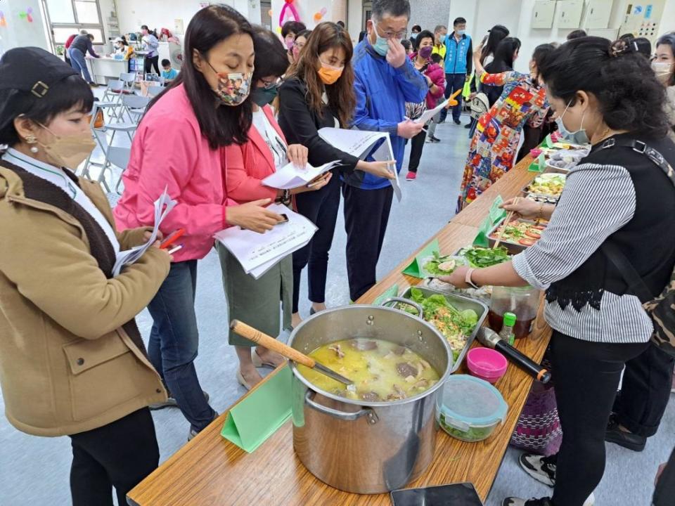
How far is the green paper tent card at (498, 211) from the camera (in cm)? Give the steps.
Opposite edges: (495, 197), (500, 220)
Physical size ≈ 10.9 cm
Size in the image = √((500 − 495)² + (220 − 197)²) = 24 px
Focal length ≈ 440 px
Depth = focal length × physical size ÷ size in the image = 440 × 10.9 ÷ 24 = 199.8 cm
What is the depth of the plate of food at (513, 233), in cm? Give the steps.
Opposite edges: (487, 233), (539, 238)
Physical size ≈ 22.2 cm
Size in the image = √((539 − 487)² + (238 − 233)²) = 52 px
Depth = focal length × physical size ÷ size in the image = 440 × 22.2 ÷ 52 = 187.8 cm
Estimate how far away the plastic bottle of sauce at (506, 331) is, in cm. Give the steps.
Opposite edges: (509, 312), (506, 342)
Physical size ≈ 8.9 cm
Size in the image = √((509 − 506)² + (342 − 312)²) = 30 px
Depth = focal length × physical size ÷ size in the image = 440 × 8.9 ÷ 30 = 130.5 cm
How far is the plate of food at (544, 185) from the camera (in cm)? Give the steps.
Opposite edges: (527, 187), (563, 187)
Physical size ≈ 20.8 cm
Size in the image = 563 − 527 = 36 px
Depth = focal length × physical size ÷ size in the image = 440 × 20.8 ÷ 36 = 254.2 cm
